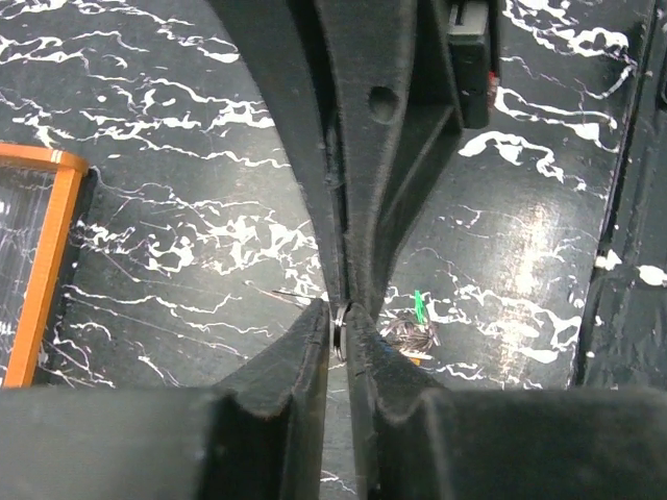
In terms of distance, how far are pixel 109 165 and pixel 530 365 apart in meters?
0.39

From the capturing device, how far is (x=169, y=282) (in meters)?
0.38

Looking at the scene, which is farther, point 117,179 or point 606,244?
point 117,179

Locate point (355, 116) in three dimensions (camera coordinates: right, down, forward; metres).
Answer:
(0.006, -0.034, 0.114)

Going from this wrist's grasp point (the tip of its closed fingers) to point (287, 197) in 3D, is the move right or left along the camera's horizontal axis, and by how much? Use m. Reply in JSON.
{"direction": "left", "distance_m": 0.039}

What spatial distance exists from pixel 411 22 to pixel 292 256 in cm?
28.3

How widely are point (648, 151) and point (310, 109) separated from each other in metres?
0.34

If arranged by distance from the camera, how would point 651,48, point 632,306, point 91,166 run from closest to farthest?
point 632,306 < point 651,48 < point 91,166

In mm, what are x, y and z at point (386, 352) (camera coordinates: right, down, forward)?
(12, 24, 106)

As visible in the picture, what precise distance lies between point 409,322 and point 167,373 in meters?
0.20

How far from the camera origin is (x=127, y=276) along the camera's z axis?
38.8 cm

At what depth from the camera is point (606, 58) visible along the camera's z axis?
1.165 feet

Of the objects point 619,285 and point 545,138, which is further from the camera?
point 545,138

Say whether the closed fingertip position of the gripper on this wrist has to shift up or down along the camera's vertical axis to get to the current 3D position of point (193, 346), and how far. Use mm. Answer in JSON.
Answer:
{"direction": "down", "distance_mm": 60}

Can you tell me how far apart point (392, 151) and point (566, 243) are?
0.27m

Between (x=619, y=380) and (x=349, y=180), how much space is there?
30.3cm

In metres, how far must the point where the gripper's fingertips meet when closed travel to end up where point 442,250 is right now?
0.22

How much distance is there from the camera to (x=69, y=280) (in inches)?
15.57

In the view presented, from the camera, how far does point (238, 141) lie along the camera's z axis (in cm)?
39.2

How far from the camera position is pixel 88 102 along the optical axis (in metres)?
0.42

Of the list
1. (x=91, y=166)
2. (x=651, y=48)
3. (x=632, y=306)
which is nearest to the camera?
(x=632, y=306)

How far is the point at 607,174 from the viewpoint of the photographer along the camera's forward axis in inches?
13.43

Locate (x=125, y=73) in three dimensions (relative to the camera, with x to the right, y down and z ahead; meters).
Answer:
(-0.193, -0.164, 0.421)

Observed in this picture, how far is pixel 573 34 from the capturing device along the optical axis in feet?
1.19

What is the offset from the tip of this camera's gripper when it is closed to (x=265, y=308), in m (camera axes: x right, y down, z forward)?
(-0.056, 0.028, 0.216)

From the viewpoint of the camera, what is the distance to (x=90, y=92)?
424 mm

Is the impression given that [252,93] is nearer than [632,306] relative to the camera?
No
